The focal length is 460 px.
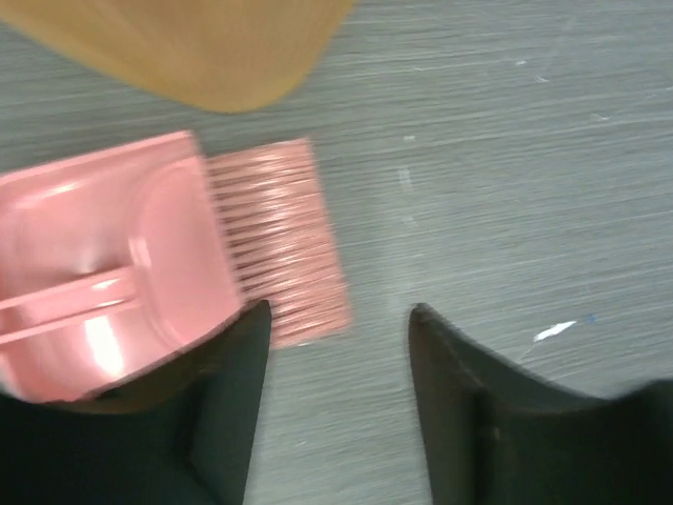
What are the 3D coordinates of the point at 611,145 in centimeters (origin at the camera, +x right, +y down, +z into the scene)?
(18.5, -7.2, 30.1)

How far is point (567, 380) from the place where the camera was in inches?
12.46

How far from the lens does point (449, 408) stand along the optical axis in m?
0.087

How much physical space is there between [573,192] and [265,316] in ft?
0.831

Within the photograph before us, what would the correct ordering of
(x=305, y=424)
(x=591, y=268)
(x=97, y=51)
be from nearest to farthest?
(x=97, y=51)
(x=305, y=424)
(x=591, y=268)

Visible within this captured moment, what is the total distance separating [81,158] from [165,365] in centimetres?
19.0

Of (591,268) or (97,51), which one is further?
(591,268)

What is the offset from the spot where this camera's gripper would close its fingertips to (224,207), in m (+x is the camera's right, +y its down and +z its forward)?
(-0.065, -0.046, 0.115)

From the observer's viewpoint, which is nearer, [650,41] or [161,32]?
[161,32]

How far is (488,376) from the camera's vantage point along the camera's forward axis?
3.32 inches

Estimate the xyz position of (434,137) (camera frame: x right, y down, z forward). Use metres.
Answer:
(0.061, -0.071, 0.281)

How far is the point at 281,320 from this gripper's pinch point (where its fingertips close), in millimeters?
131

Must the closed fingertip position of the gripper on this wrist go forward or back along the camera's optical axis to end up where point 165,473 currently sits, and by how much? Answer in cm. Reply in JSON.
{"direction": "back", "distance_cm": 8.8}

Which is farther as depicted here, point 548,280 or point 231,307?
point 548,280

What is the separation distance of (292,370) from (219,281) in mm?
73

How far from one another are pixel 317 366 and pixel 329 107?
0.158 metres

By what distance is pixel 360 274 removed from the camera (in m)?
0.283

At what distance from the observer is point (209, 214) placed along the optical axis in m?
0.261

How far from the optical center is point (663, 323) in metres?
0.324

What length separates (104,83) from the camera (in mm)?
248

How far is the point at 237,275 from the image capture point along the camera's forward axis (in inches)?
10.56

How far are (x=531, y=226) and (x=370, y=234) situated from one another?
110 mm

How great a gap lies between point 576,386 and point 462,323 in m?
0.103

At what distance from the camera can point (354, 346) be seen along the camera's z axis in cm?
28.8

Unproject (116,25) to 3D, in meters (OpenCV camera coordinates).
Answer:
(-0.117, -0.121, 0.244)

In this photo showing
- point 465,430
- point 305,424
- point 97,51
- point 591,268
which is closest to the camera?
point 465,430

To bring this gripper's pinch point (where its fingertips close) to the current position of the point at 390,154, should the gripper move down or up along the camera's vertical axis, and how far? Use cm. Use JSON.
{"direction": "up", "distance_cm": 8.0}
